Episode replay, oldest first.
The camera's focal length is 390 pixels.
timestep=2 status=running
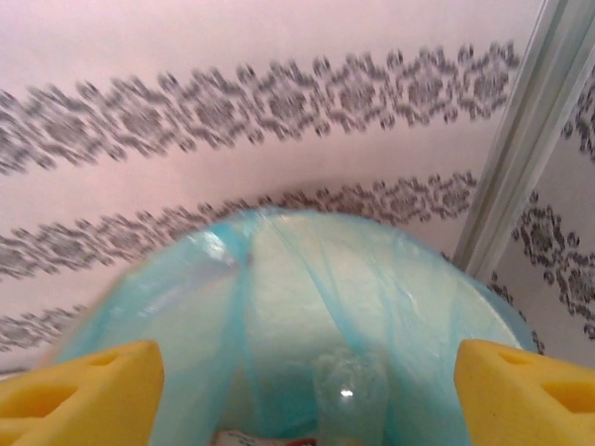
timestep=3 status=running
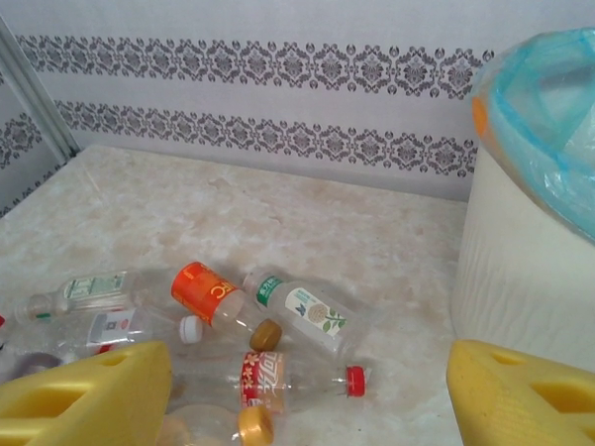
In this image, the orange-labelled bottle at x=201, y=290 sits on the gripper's left.
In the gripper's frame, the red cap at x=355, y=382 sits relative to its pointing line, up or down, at 10.3 in down.
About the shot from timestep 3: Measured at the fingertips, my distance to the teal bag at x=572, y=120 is 16.5 in.
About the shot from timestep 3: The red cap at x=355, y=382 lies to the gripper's right.
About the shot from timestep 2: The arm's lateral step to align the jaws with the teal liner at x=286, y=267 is 0.6 in to the left.
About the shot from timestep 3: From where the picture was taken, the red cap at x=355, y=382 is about 15.9 in away.
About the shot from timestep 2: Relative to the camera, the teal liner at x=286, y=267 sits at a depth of 11.8 in.
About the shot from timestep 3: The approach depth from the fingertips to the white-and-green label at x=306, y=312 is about 11.2 in.
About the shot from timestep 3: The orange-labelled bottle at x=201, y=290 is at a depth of 19.0 in.
